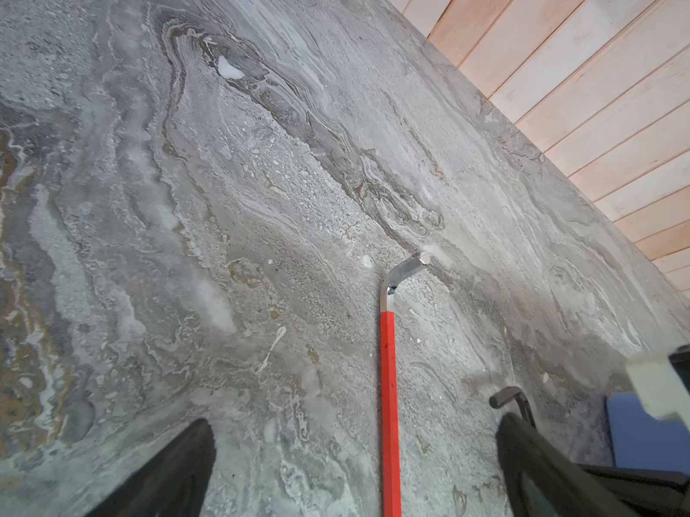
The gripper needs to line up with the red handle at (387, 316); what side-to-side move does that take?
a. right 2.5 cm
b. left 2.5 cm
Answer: a
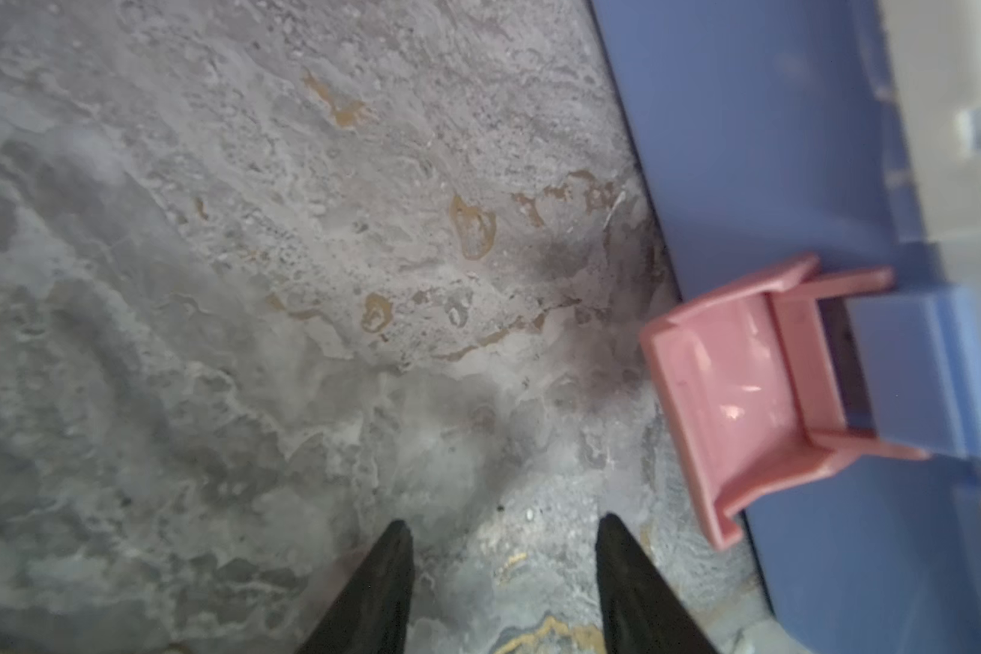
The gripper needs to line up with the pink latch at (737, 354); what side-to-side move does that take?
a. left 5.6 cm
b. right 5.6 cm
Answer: b
